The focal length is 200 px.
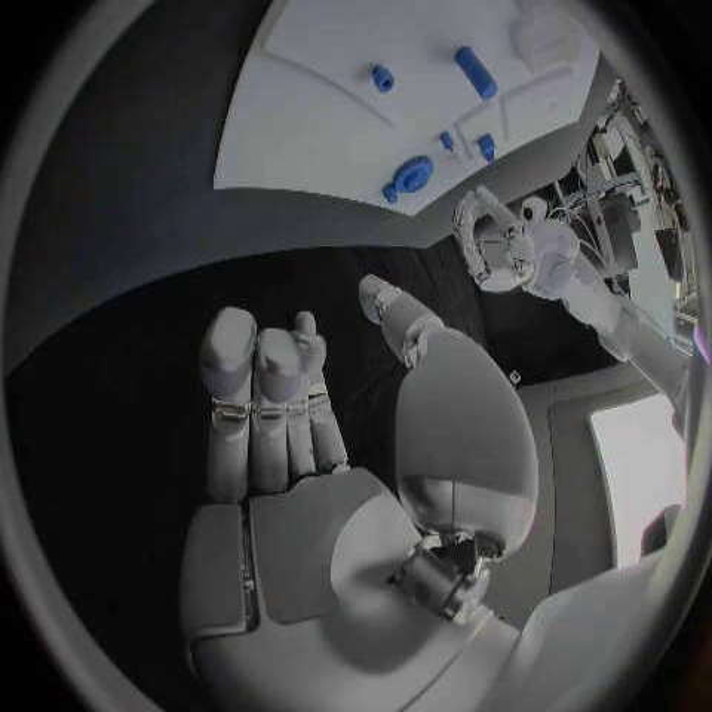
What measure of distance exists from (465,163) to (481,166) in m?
0.05

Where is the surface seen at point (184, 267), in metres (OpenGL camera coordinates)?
(-0.219, 0.094, -0.199)

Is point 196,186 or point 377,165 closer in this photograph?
point 196,186

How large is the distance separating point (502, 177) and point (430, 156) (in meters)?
0.28

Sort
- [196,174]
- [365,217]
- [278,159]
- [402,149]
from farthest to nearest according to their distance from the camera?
[365,217] > [402,149] > [278,159] > [196,174]

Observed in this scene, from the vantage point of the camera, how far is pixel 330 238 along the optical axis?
1.204 feet

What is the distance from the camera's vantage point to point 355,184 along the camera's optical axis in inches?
9.18

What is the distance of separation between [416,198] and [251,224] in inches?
11.45

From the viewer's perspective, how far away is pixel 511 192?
401 millimetres

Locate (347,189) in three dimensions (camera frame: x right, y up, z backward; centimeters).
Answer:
(-0.4, 18.3, -23.7)

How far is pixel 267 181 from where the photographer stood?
167mm

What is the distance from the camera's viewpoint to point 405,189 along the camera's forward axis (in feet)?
0.82

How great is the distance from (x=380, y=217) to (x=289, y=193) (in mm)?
225

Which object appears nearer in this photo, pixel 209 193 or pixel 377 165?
pixel 209 193

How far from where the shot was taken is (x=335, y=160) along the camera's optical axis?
0.18m

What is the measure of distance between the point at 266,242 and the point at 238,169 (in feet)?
0.48

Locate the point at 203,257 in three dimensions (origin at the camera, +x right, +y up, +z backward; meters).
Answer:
(-0.200, 0.108, -0.216)

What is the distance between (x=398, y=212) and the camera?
375mm

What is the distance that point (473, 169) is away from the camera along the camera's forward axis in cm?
26.1

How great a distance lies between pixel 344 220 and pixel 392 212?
113 millimetres

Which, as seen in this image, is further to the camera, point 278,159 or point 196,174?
point 278,159

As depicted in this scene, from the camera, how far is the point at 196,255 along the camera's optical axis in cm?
20.3

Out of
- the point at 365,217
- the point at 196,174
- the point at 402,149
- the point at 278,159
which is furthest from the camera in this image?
the point at 365,217
